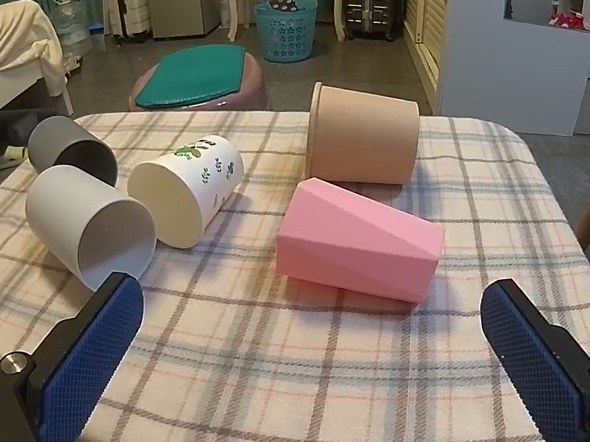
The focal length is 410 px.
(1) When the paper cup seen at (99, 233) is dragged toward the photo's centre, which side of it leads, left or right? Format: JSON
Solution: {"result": "right"}
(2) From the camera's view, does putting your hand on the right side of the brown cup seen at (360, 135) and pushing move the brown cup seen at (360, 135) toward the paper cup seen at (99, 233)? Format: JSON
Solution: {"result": "yes"}
